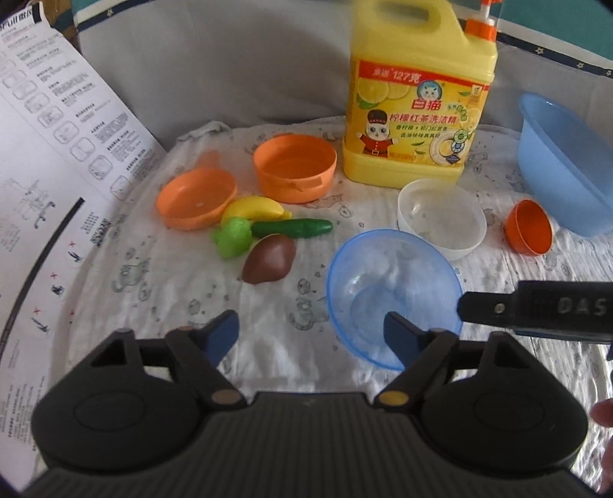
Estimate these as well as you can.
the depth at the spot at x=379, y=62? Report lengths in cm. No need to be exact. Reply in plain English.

Relative to the camera, the spot at x=379, y=62 sits at a depth of 22 centimeters.

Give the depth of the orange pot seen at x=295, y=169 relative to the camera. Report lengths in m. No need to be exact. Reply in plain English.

The camera is separated from the orange pot seen at x=295, y=169 by 0.33 meters.

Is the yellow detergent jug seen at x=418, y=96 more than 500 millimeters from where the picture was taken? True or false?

False

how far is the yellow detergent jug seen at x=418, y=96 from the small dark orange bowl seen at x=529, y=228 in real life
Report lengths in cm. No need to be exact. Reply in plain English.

As the crow flies, the small dark orange bowl seen at x=529, y=228 to the yellow detergent jug seen at x=418, y=96 is 20 centimeters.

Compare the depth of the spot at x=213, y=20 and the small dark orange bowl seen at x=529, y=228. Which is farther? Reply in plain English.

Measured from the camera, the farther of the spot at x=213, y=20 and the small dark orange bowl seen at x=529, y=228 is the spot at x=213, y=20.

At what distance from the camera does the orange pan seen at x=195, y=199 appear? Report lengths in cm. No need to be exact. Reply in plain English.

Relative to the camera, the orange pan seen at x=195, y=199 sits at a depth of 31 centimeters.

